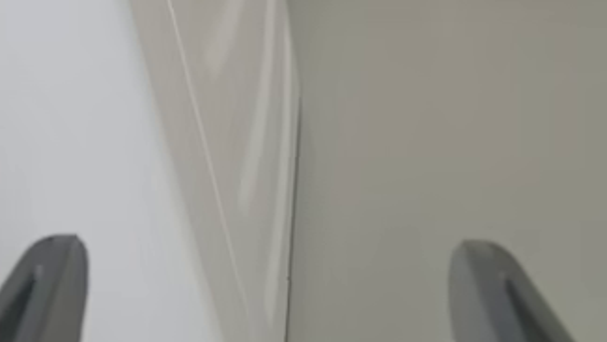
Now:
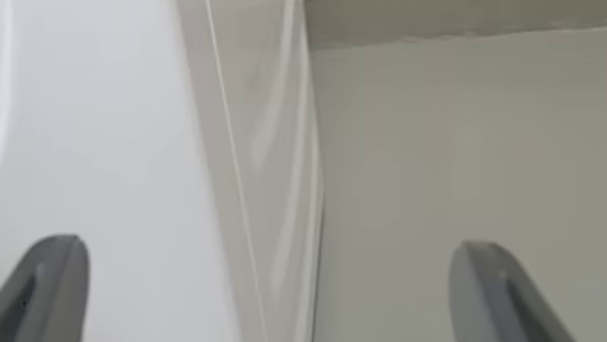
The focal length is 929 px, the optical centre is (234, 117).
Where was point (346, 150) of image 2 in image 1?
[323, 48]
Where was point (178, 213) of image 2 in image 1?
[120, 131]
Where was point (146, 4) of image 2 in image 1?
out of view
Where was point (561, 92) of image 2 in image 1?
out of view
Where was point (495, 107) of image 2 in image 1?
out of view
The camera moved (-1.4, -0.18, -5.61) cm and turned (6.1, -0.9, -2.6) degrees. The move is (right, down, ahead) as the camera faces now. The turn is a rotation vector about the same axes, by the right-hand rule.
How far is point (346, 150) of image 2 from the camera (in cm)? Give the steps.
Match in image 1: (323, 48)
Lens distortion: small
Corrected for the turn = (323, 48) rotated by (-6.1, 0.9, 2.6) degrees = (338, 151)
Parallax in x = 338 - 346 = -8 px, too small to triangulate
Depth ≈ 94.5 cm
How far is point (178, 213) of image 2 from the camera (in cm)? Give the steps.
Match in image 1: (120, 131)
Lens distortion: small
Corrected for the turn = (120, 131) rotated by (-6.1, 0.9, 2.6) degrees = (131, 225)
Parallax in x = 131 - 178 = -47 px
Pixels from centre = 131 - 234 = -103 px
Depth = (focal length × move right - pixels from centre × move ahead) / parallax = (929 × (-1.4) - (-103) × (-5.61)) / (-47) = (-1300.6 - 577.83) / (-47) = -1878.43 / (-47) = 40.0 cm
